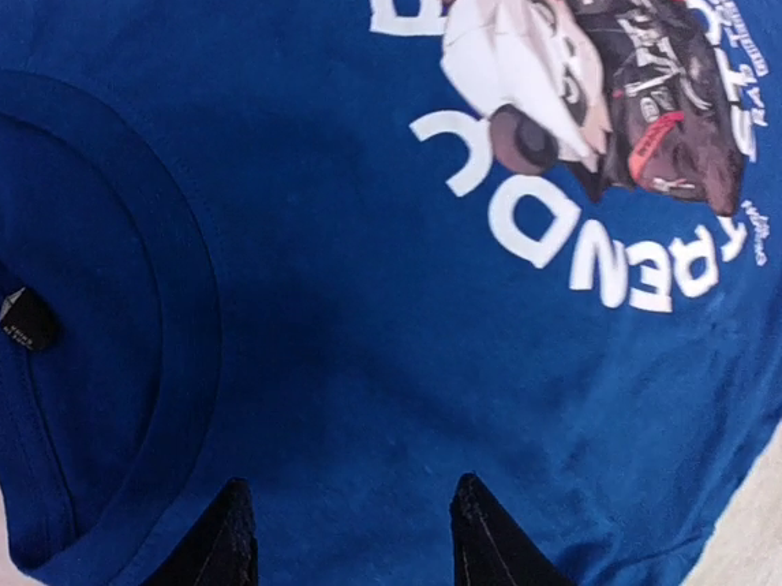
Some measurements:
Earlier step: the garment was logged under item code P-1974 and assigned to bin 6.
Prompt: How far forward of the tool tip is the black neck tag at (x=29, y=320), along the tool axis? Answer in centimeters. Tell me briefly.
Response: 3.4 cm forward.

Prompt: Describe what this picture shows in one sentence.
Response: A shirt with a cartoon print and curved lettering is spread out on a pale surface, with the neckline on the left and the gripper's jaws at the bottom edge.

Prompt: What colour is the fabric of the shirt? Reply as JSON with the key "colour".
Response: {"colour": "blue"}

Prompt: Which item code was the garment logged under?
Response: The garment was logged under item code P-1974.

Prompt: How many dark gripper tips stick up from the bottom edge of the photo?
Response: Two gripper tips

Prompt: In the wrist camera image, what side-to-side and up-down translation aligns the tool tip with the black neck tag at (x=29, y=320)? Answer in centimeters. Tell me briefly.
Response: 9.0 cm left and 2.1 cm up.

